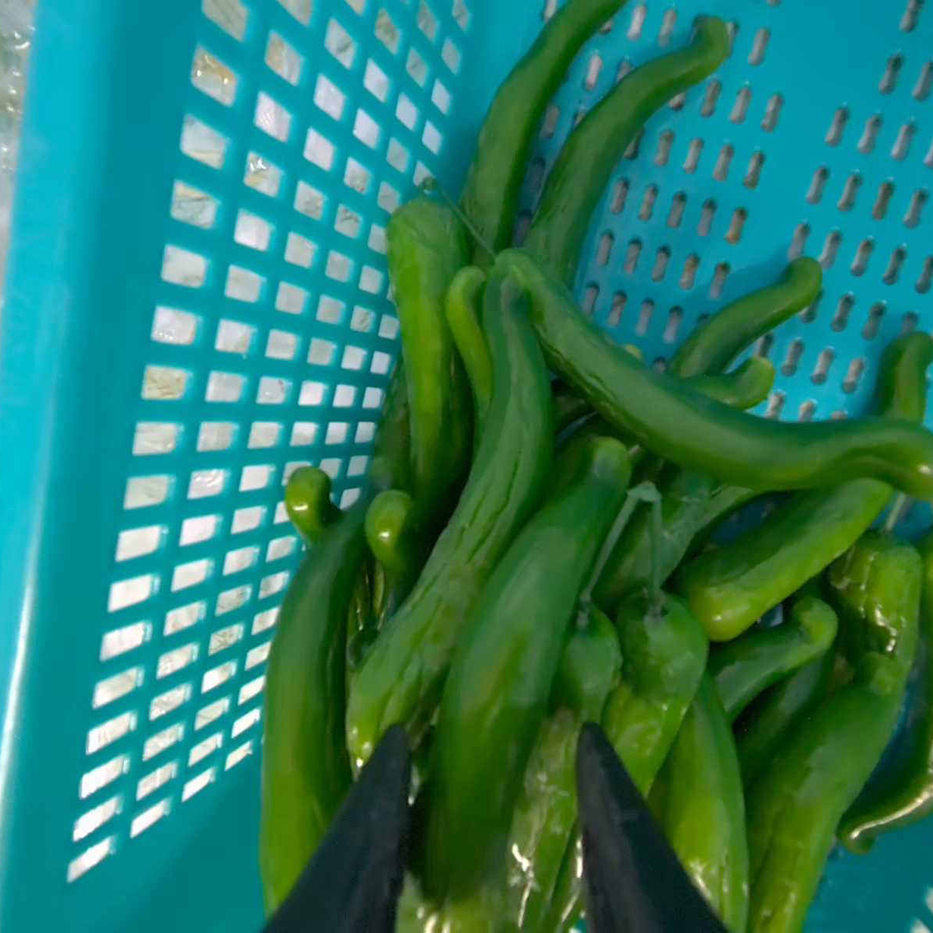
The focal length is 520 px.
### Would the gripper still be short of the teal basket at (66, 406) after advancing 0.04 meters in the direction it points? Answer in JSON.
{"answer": false}

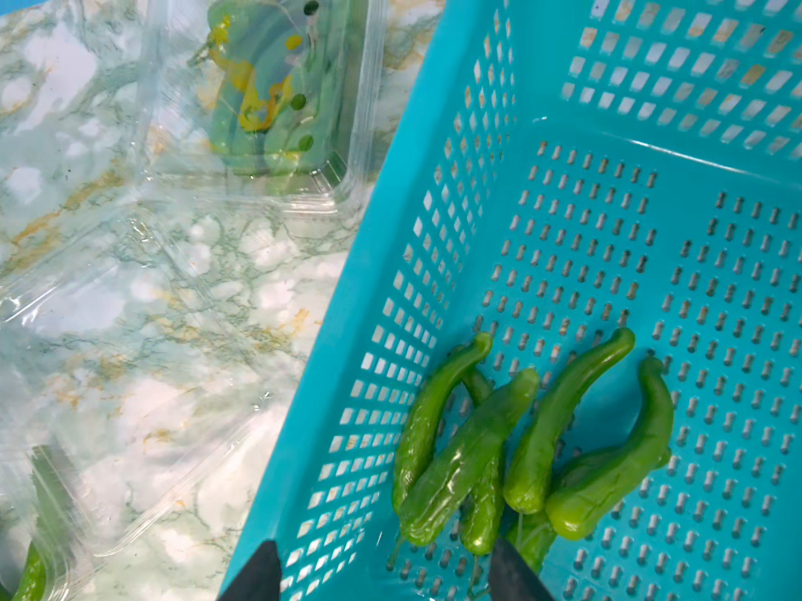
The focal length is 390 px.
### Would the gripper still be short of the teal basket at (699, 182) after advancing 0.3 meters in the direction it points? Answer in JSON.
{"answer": false}

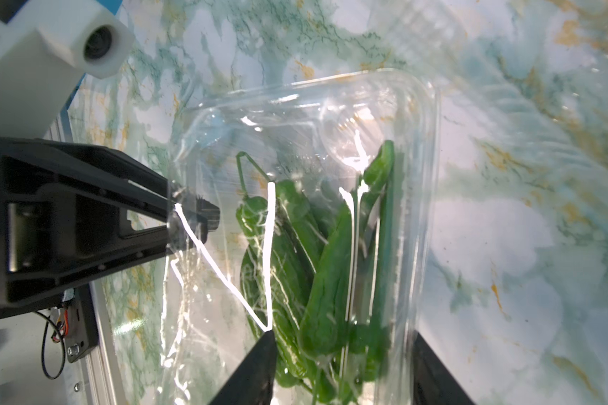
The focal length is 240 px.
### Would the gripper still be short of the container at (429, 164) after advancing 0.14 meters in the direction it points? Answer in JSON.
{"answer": false}

